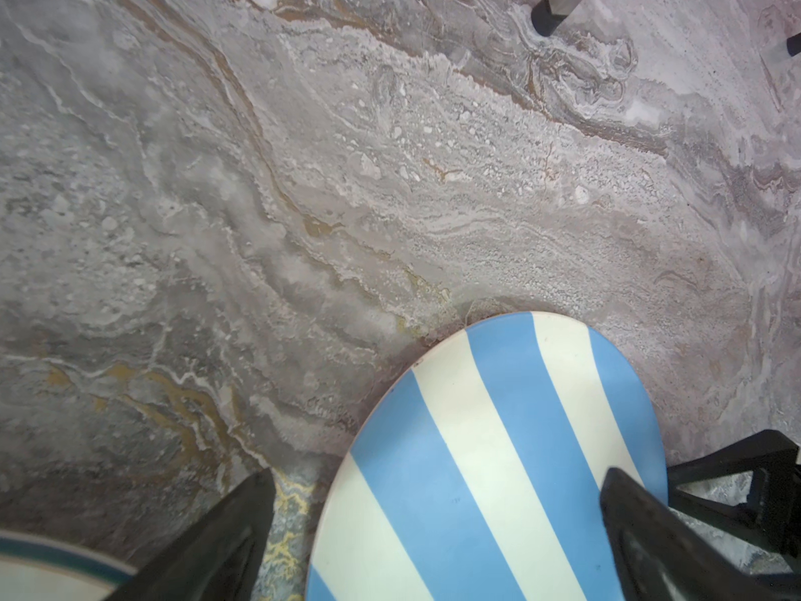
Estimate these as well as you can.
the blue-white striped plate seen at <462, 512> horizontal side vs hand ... right
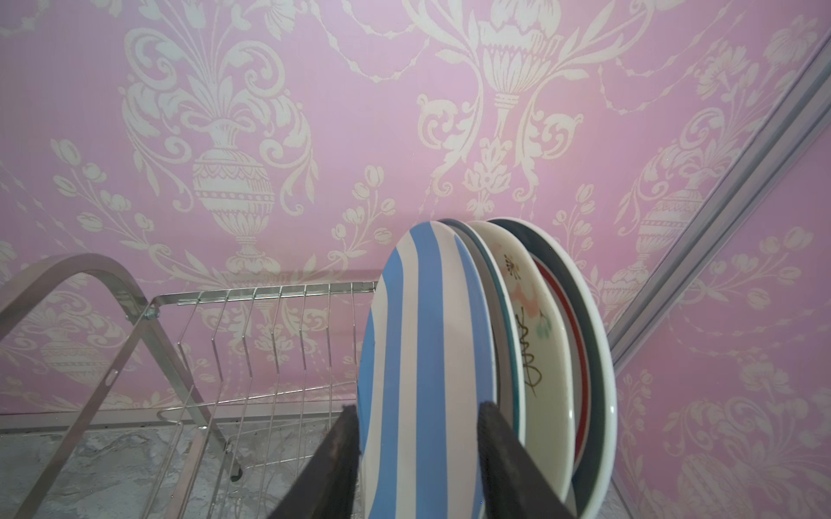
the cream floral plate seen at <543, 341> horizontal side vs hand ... right
